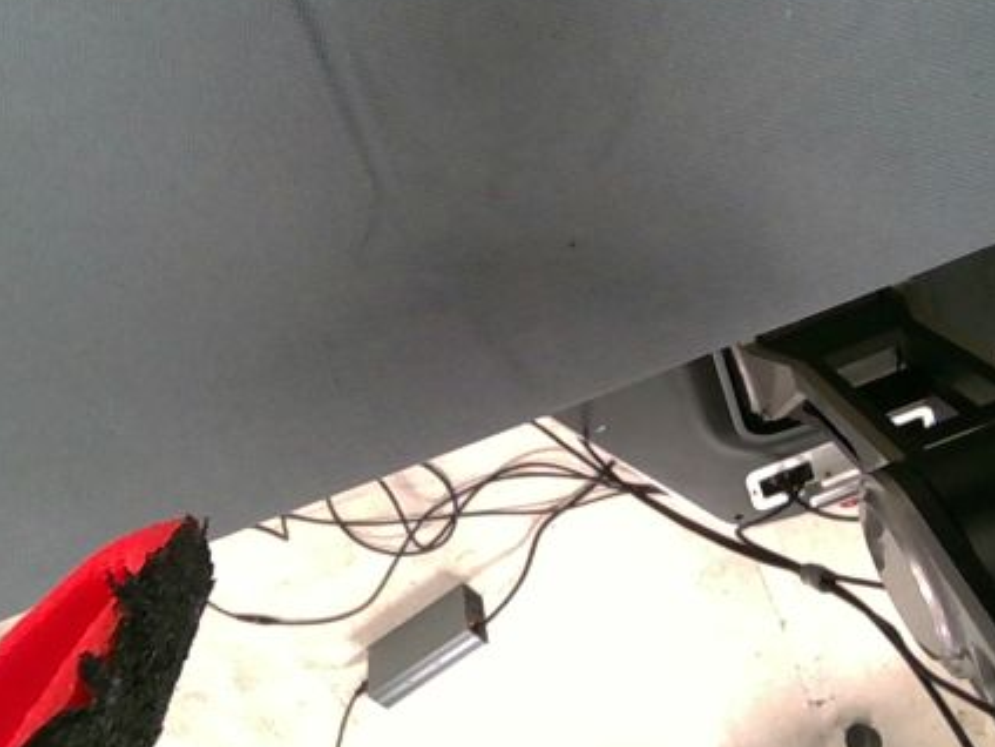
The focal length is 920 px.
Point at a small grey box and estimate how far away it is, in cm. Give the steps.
Pixel: (428, 644)
Opposite edges: (407, 620), (441, 671)
Size in the image = sqrt((441 - 407)**2 + (671 - 620)**2) = 61 px
Actual size ~ 9.7 cm
Distance from the camera = focal length * actual size / size in the image = 920 * 9.7 / 61 = 146.3 cm
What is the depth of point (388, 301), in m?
0.201
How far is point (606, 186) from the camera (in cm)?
19.6
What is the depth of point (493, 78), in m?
0.180
